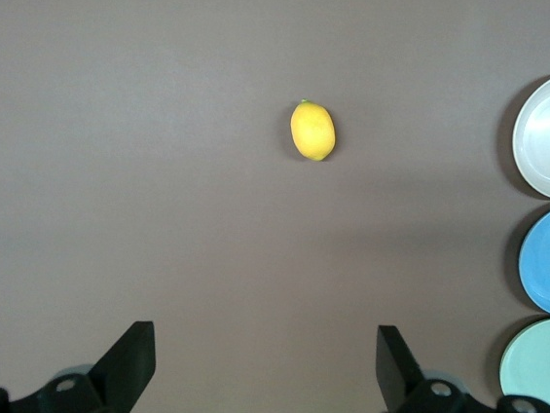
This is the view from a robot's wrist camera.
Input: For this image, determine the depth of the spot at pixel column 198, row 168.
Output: The depth is 61.8 cm.
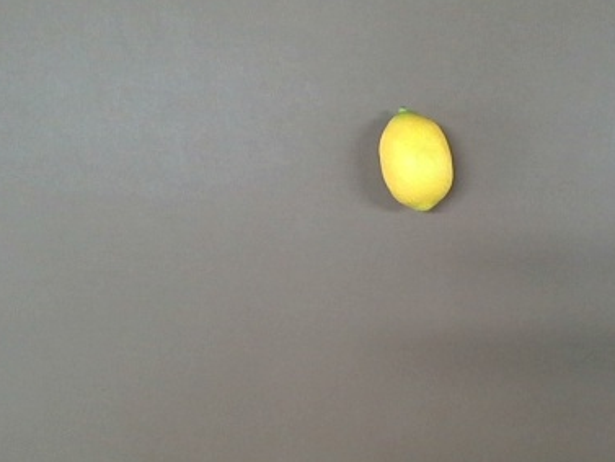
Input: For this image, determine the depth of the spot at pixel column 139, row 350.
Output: The depth is 64.3 cm.
